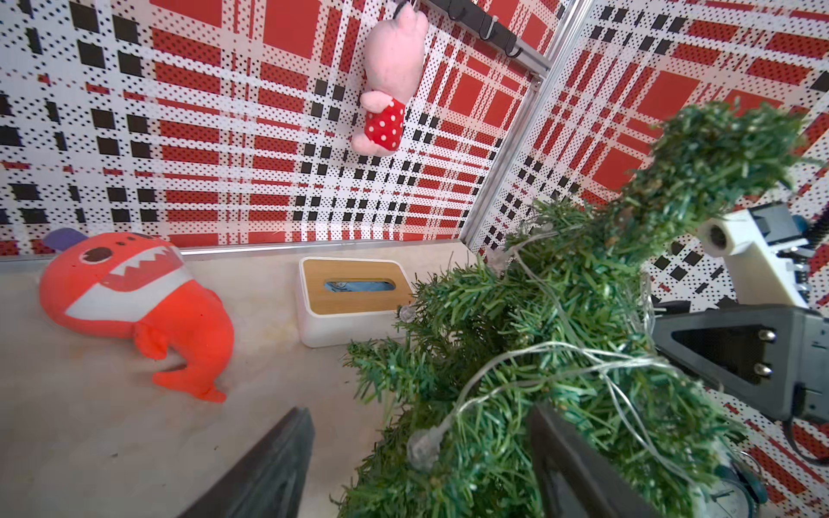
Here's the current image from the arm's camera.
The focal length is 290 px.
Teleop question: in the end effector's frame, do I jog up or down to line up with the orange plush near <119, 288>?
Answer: Down.
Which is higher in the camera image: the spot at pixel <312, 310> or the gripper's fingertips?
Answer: The spot at pixel <312, 310>.
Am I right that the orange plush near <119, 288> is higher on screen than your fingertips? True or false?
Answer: True.
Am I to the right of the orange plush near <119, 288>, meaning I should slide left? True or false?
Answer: True.
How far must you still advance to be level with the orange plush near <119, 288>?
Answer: 183 mm.
